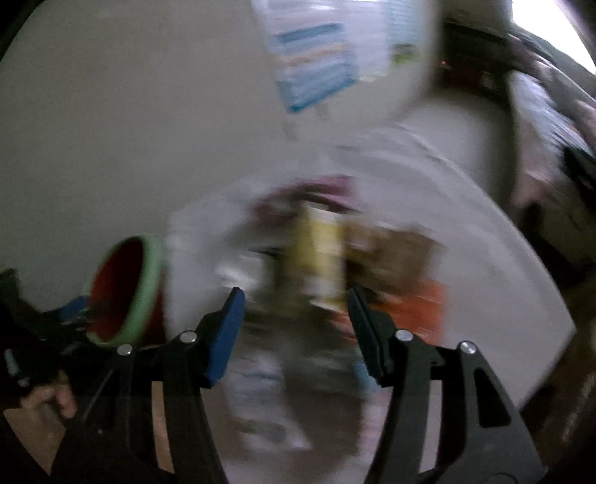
Looking at point x=436, y=126 and point x=165, y=285, the camera sits closer to point x=165, y=285.
Seen from the camera, of point x=370, y=208 and point x=221, y=136 the further one is point x=221, y=136.
Between point x=421, y=155 and point x=355, y=250, the one closer to the camera is point x=355, y=250.
The depth at point x=313, y=411 is 18.4 centimeters.
